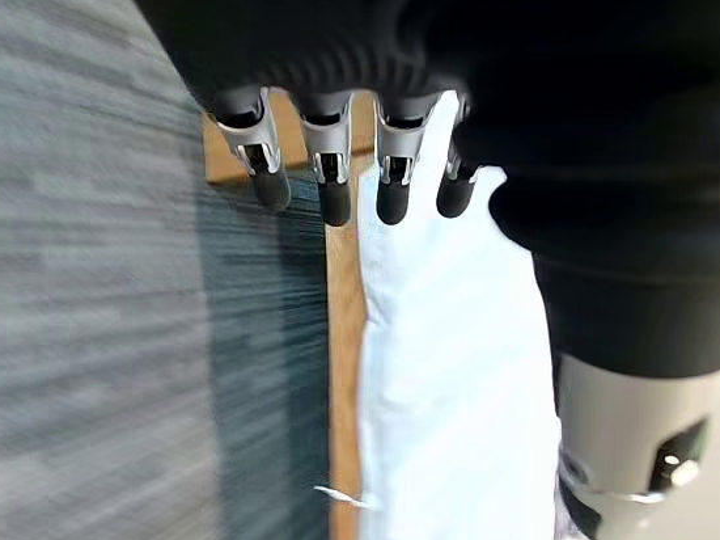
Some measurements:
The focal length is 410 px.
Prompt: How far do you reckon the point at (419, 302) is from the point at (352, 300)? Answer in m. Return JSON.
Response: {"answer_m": 0.122}

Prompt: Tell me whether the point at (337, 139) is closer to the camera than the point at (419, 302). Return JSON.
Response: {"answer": true}

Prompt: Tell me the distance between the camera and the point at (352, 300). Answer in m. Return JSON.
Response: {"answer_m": 0.606}

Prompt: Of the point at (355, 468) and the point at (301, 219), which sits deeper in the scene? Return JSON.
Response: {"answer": "point at (301, 219)"}

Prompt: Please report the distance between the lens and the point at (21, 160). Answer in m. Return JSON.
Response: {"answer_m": 0.567}

